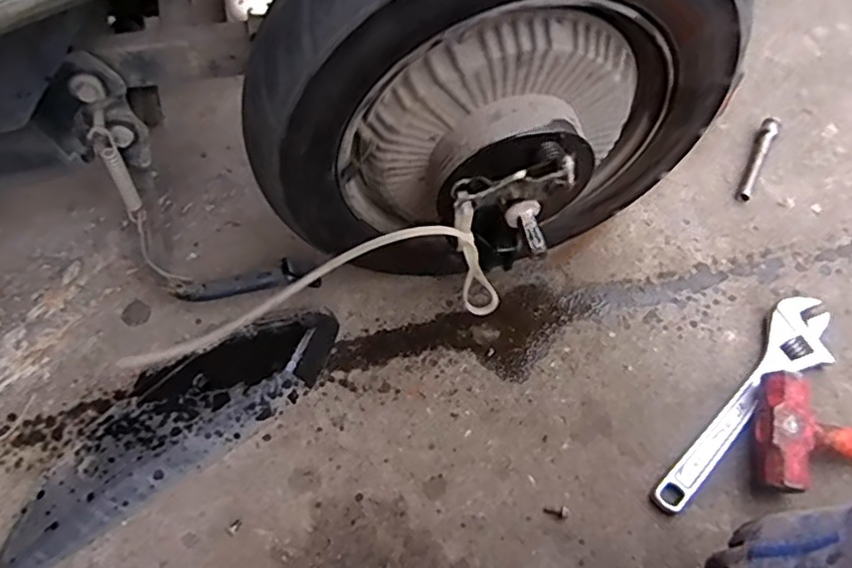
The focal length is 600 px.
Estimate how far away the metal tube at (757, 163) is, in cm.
74.3
